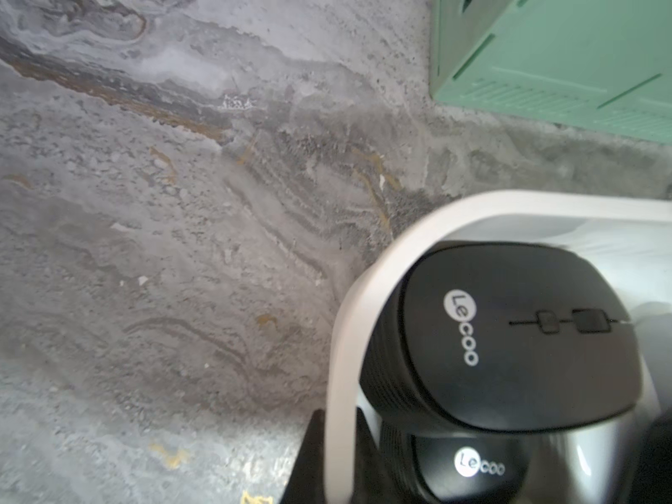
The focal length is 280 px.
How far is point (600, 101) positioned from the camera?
12.7 centimetres

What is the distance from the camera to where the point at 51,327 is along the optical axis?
0.107 metres

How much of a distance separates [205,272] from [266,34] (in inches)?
4.04

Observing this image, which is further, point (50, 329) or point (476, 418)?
point (50, 329)

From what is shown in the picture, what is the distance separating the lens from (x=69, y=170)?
0.111 meters

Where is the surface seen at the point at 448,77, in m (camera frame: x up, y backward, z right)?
(0.070, -0.121, 0.048)

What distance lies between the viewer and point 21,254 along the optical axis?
10.6cm

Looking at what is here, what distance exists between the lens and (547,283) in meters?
0.093

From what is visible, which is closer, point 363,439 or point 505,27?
point 363,439

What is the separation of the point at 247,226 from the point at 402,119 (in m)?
0.088

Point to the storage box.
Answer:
(347, 305)

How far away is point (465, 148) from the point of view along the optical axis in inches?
5.67

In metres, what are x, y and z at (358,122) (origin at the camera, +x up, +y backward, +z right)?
(0.057, -0.134, 0.010)

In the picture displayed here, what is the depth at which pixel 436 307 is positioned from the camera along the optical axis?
0.083 m

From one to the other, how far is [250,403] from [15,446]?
0.083 m

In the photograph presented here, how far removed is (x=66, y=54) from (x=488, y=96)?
17.8 cm

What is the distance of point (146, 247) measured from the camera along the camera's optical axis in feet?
0.376
